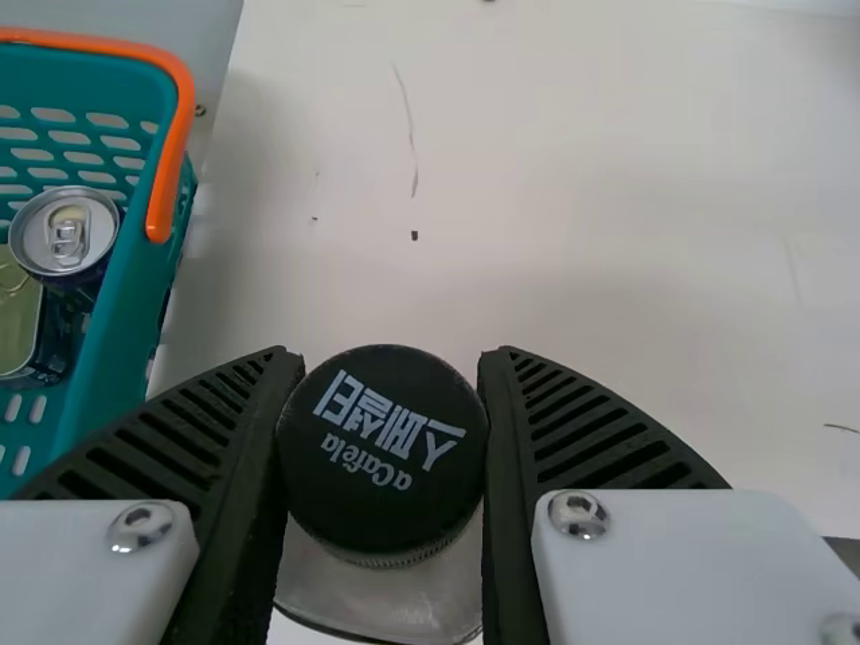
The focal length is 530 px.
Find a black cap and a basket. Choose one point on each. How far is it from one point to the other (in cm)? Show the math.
Black cap: pixel (383, 426), depth: about 9.3 cm
Basket: pixel (97, 110), depth: about 31.5 cm
Offset in the image plane: about 24.1 cm
Depth offset = 31.5 - 9.3 = 22.2 cm
Total distance = sqrt(offset in the image plane^2 + depth offset^2) = sqrt(24.1^2 + 22.2^2) = 32.8 cm
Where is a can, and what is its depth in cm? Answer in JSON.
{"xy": [63, 231], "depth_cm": 27.5}
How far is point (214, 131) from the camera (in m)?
0.321
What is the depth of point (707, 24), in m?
0.388
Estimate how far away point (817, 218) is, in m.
0.331
